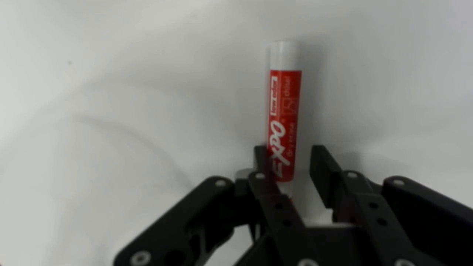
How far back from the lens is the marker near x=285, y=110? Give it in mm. around 145 millimeters
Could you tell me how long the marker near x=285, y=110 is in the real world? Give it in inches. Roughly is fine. around 3 inches
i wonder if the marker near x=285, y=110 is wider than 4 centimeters no
